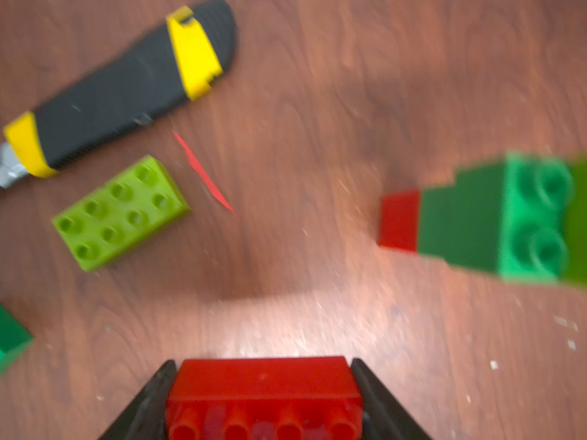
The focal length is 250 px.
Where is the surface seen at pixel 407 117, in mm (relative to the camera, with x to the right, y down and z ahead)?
(73, -63, 173)

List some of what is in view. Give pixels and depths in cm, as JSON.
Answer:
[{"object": "red brick", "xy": [264, 384], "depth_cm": 7.2}, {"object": "utility knife", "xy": [101, 103], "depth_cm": 12.8}]

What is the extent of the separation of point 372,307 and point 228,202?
4.54 inches

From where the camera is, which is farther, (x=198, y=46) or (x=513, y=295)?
(x=513, y=295)

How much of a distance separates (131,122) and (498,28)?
241 mm

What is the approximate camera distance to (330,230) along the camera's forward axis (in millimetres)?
166

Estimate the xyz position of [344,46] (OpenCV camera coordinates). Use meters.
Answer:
(0.032, -0.105, 0.167)

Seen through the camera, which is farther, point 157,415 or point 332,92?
point 332,92

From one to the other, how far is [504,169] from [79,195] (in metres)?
0.20

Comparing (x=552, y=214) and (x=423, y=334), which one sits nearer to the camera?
(x=552, y=214)

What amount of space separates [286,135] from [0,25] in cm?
18.5

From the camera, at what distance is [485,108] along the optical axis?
0.596 feet

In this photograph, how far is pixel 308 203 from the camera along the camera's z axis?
0.535ft

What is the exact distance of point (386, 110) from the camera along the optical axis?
0.17 m

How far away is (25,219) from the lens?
0.442 ft

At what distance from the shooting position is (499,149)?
0.601ft

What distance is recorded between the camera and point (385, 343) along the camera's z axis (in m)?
0.17

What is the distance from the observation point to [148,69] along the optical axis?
0.13m
